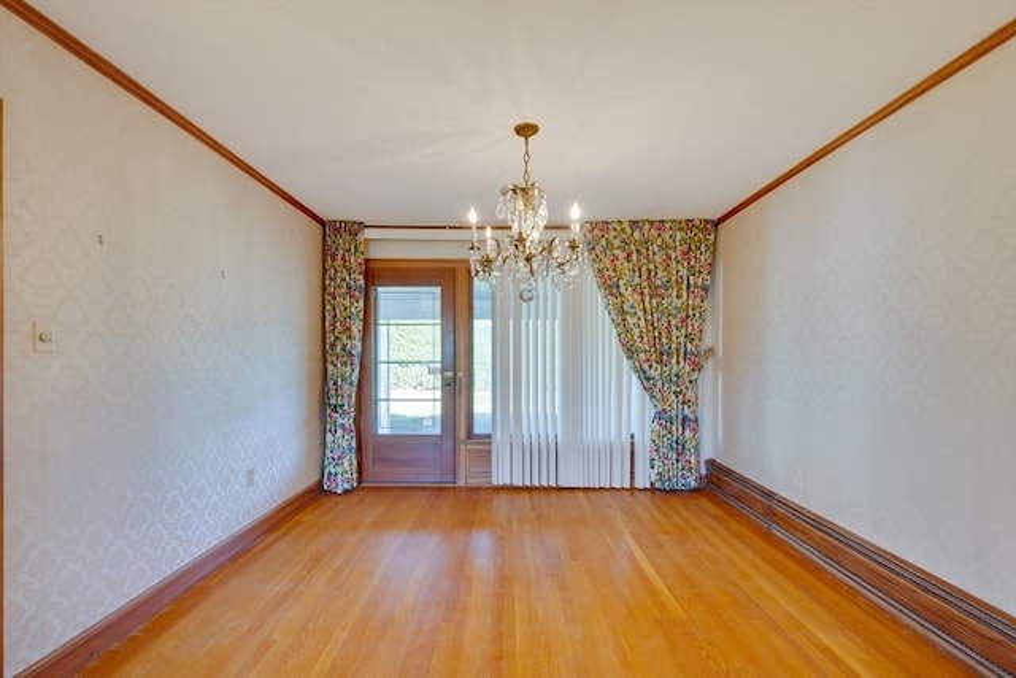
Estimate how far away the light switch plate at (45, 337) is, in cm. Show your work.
Edge pixels: (40, 322), (40, 352)
Real span ≈ 11.3 cm
Span in pixels = 352 - 322 = 30 px
Focal length ≈ 480 px
Depth = focal length × real span / span in pixels = 480 × 11.3 / 30 = 180.8 cm
